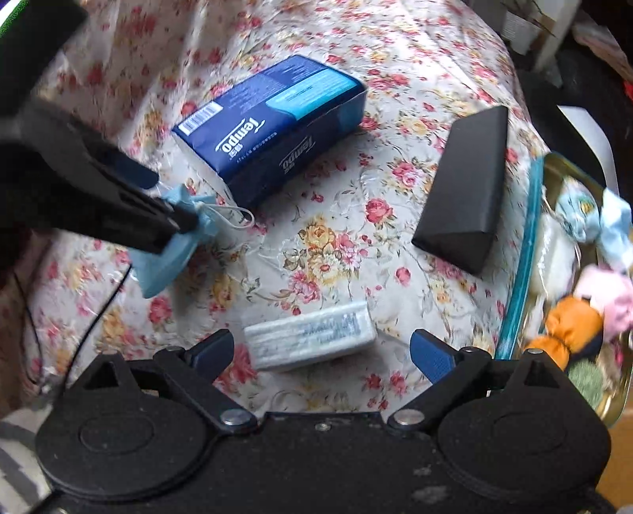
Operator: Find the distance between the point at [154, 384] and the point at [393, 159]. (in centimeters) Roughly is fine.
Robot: 25 cm.
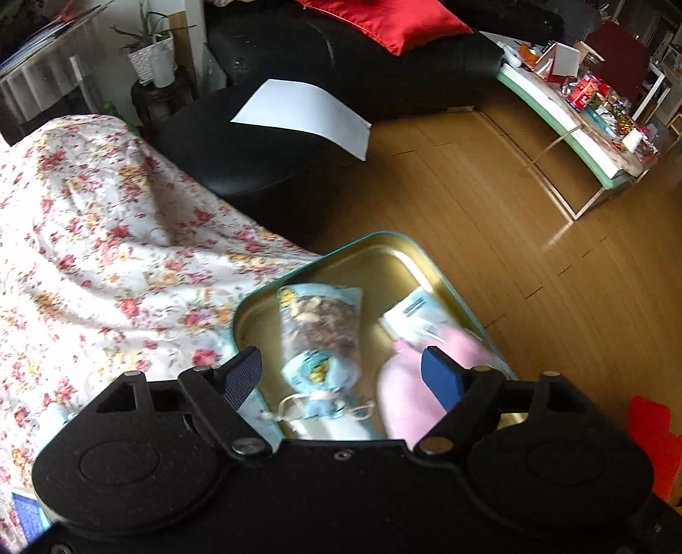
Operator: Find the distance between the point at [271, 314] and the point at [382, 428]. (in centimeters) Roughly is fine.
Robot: 14 cm.
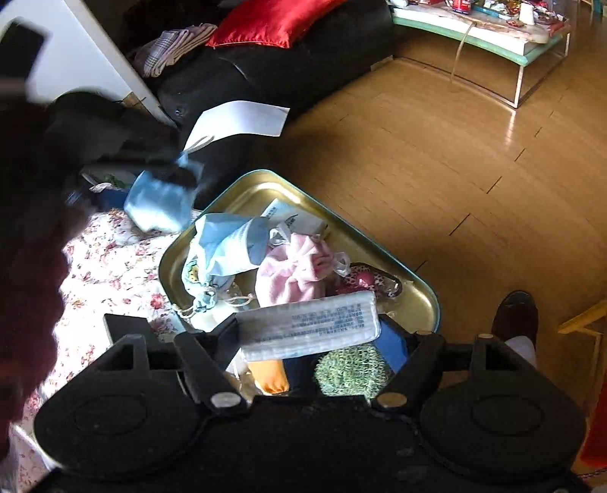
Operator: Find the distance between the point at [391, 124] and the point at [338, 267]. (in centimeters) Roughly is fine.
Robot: 80 cm.
